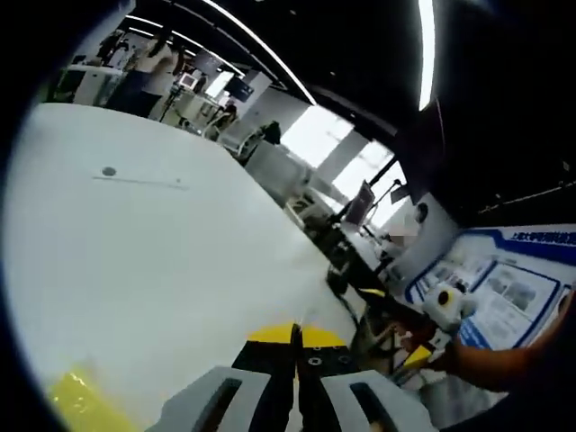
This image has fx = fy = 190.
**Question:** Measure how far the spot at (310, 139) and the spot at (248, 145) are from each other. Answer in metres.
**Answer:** 2.19 meters

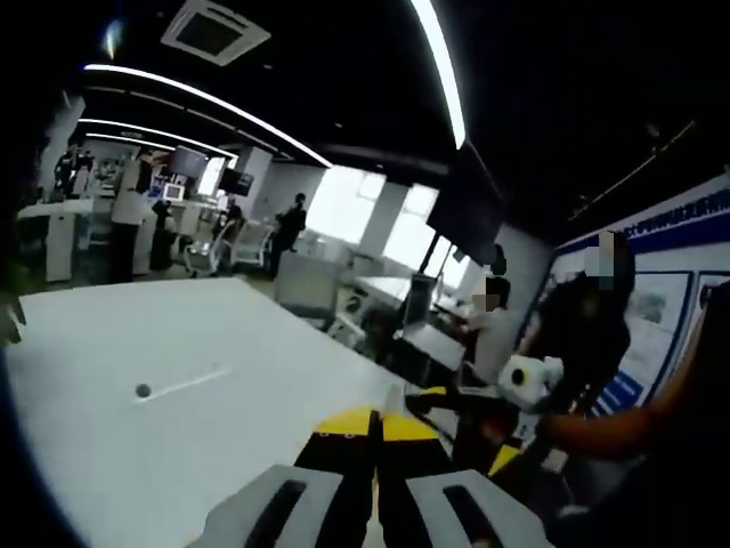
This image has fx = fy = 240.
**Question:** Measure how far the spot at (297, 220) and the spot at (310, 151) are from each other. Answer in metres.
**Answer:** 1.85 meters

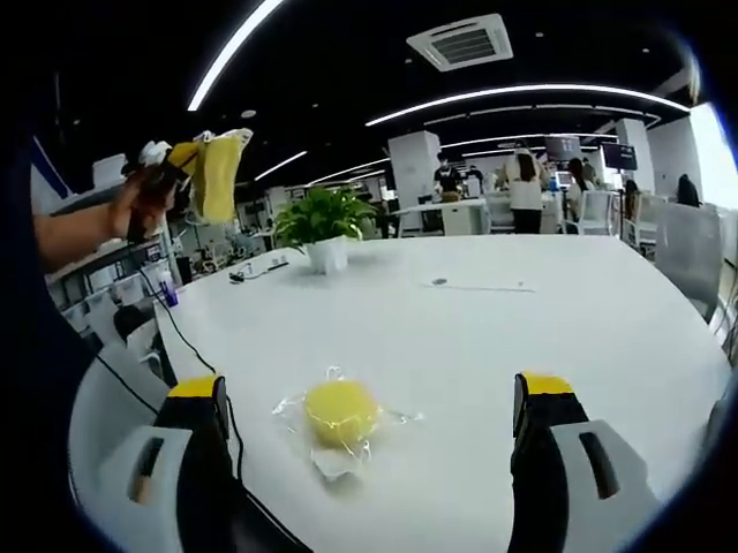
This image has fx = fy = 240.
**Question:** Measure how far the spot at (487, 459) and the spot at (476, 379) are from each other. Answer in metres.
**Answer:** 0.12 meters

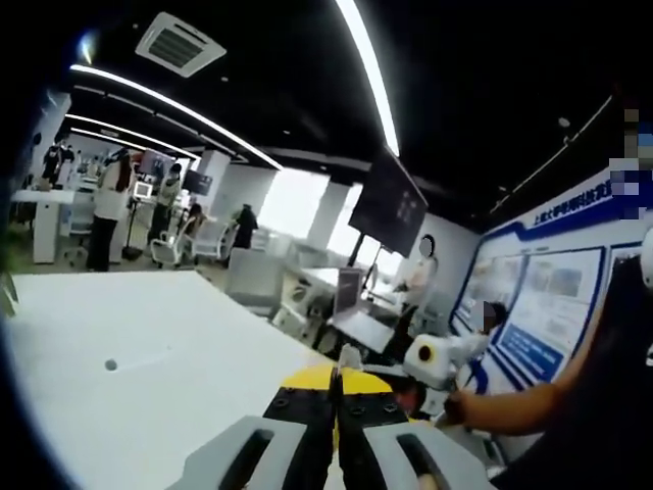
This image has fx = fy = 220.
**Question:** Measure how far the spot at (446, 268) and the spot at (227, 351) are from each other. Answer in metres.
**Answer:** 4.40 meters

